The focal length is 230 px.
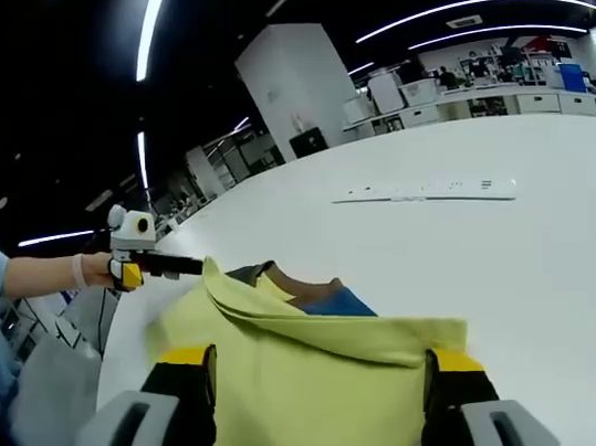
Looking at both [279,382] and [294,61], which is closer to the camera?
[279,382]

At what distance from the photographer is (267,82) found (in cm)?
277.7

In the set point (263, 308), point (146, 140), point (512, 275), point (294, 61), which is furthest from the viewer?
point (146, 140)

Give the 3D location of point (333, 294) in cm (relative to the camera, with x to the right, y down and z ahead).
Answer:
(3.0, 6.1, 19.1)

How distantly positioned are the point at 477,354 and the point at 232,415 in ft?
0.540

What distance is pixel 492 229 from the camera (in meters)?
0.163

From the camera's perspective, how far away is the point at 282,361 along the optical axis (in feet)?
0.488

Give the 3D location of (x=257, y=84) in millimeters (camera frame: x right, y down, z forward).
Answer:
(-620, -2005, 2908)

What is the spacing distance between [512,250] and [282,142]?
10.882ft

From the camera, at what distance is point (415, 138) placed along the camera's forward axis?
587 millimetres

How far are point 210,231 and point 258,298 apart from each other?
0.571 m

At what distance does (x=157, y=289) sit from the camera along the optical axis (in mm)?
491

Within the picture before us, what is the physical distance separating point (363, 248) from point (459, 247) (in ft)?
0.343

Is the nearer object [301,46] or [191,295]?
[191,295]

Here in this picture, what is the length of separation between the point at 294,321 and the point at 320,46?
3537 millimetres

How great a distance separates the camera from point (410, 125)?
186.2 centimetres

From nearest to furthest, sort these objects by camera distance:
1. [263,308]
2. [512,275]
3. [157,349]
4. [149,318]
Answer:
1. [512,275]
2. [263,308]
3. [157,349]
4. [149,318]

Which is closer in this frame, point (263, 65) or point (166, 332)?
point (166, 332)

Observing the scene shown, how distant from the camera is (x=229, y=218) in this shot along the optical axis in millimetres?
763

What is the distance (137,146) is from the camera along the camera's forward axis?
3785 millimetres

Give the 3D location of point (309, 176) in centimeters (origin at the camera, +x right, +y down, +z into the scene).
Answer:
(3.4, -14.9, 73.1)

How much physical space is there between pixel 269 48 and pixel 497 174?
3187 mm

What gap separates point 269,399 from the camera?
4.81 inches
